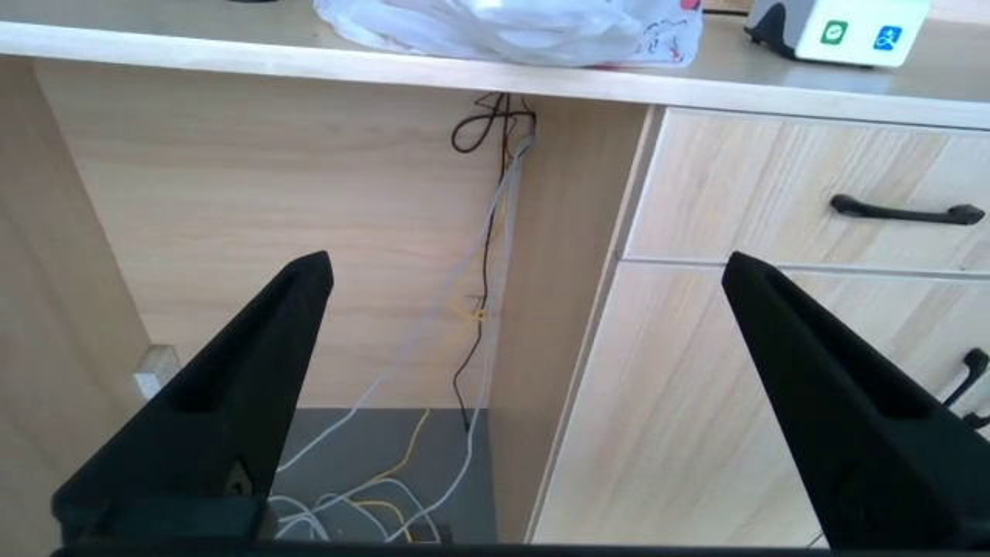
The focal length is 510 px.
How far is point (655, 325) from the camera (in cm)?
48.5
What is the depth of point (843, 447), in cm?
8.5
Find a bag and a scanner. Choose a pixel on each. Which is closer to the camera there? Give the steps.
Bag: pixel (526, 28), depth ~ 26.3 cm
Scanner: pixel (853, 25), depth ~ 39.8 cm
Compare the depths: 26.3 < 39.8
Closer: bag
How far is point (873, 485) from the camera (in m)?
0.078
